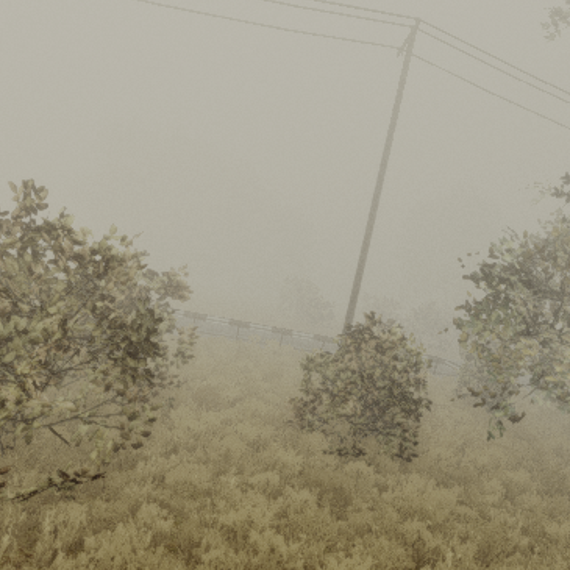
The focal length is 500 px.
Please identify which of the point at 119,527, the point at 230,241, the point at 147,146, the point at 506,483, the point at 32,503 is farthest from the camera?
the point at 230,241

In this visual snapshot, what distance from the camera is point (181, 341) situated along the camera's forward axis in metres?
10.7

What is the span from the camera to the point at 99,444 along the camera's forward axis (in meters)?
6.98

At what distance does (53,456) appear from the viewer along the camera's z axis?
7.61m

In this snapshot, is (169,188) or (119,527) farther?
(169,188)

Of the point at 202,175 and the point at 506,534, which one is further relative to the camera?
the point at 202,175

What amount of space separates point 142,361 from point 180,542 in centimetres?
230

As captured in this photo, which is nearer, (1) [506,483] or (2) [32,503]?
(2) [32,503]

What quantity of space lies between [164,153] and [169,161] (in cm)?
192

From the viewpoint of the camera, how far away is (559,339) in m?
9.23

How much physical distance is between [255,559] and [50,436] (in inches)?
143

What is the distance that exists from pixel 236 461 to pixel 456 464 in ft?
17.2

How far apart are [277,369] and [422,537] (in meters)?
10.1

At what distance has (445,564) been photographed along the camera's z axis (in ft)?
20.1

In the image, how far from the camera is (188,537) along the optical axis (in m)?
5.93

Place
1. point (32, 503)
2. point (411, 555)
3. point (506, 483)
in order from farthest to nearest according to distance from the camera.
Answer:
point (506, 483) → point (411, 555) → point (32, 503)

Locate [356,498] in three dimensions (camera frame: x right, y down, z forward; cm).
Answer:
(119, 349, 807)
